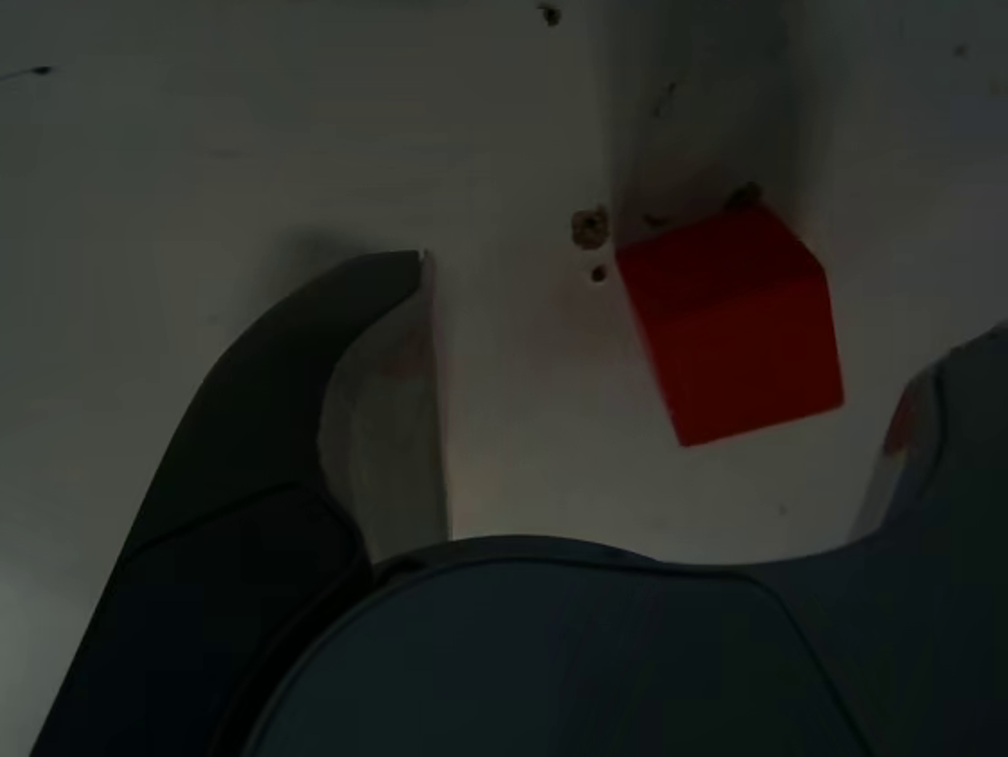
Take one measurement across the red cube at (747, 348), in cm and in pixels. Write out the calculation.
Real size ~ 5.6 cm
Endpoints: (704, 216), (772, 425)
Apparent size = sqrt((772 - 704)**2 + (425 - 216)**2) = 220 px
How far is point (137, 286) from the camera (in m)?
0.205
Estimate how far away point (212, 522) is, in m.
0.072
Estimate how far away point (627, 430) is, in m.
0.222
